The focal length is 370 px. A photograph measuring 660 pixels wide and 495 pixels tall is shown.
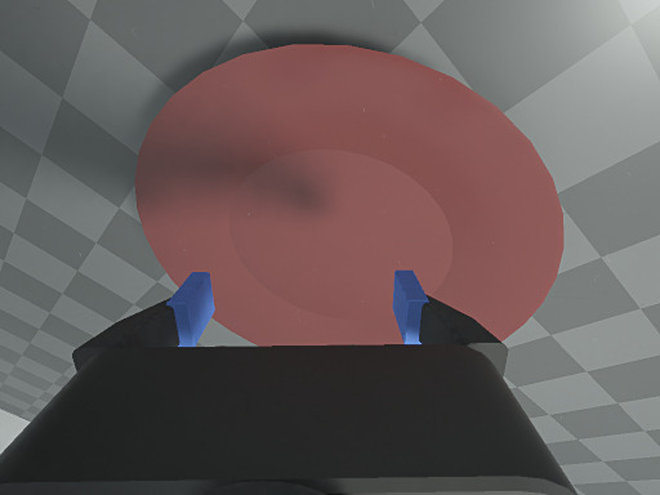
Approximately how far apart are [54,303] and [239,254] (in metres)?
0.244

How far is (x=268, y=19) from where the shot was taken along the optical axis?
0.161 metres

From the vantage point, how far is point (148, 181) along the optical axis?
21.4 centimetres

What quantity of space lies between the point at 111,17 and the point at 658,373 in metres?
0.402

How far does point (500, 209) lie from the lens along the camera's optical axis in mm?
187

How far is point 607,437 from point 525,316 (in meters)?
0.220

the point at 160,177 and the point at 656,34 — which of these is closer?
the point at 656,34

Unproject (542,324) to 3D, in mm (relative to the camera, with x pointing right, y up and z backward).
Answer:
(146, -53, -256)

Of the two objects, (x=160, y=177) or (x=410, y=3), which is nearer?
(x=410, y=3)

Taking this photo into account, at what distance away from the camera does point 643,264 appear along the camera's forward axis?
0.682 ft

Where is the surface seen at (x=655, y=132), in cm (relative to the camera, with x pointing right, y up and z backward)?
(14.1, 5.0, -16.1)

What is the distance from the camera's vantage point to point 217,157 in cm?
20.2

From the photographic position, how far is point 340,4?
152 millimetres

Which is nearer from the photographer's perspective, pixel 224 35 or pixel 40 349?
pixel 224 35

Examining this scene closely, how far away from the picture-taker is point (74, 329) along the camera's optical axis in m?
0.403

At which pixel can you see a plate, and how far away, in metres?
[346, 196], 0.211 metres

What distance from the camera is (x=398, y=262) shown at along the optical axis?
23.7 cm

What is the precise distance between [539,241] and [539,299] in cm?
4.4
